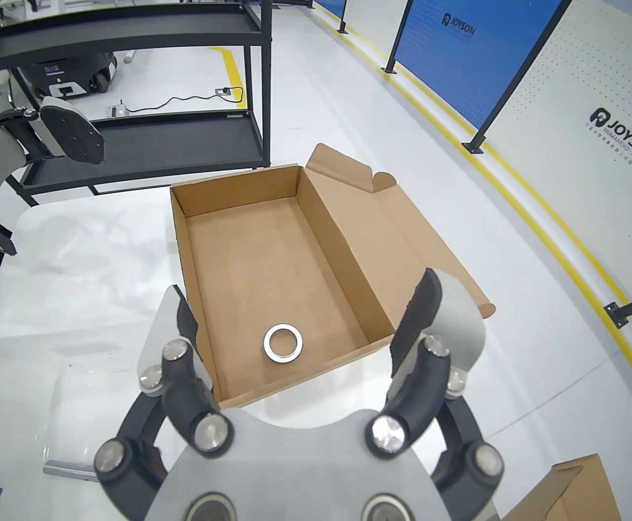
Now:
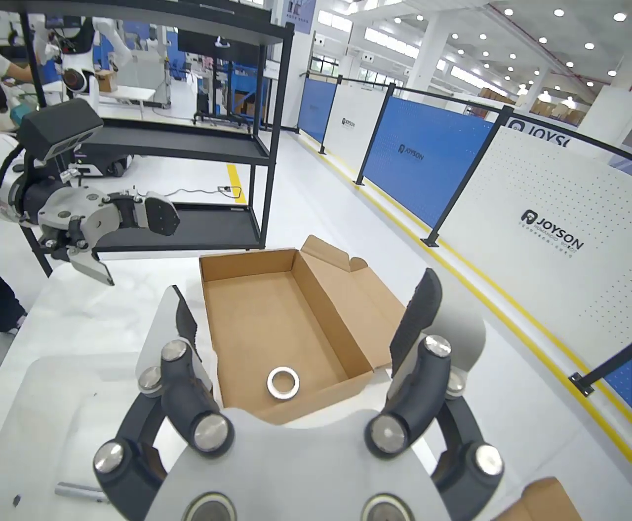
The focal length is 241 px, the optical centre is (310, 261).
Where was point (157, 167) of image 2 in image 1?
[144, 73]
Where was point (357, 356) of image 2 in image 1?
[375, 309]
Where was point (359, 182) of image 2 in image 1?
[390, 70]
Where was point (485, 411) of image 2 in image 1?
[508, 334]
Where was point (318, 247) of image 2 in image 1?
[329, 162]
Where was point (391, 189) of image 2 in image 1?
[429, 79]
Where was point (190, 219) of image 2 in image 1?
[180, 134]
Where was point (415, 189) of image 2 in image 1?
[461, 76]
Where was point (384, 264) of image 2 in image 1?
[414, 177]
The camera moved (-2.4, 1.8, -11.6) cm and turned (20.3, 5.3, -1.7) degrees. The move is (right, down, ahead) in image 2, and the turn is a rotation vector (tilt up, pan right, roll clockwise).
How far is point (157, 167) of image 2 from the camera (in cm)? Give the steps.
Same point in image 1: (144, 73)
Lens distortion: too large to triangulate
Depth ≈ 198.9 cm
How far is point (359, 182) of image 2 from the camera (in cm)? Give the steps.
Same point in image 1: (390, 70)
Lens distortion: too large to triangulate
Depth ≈ 260.2 cm
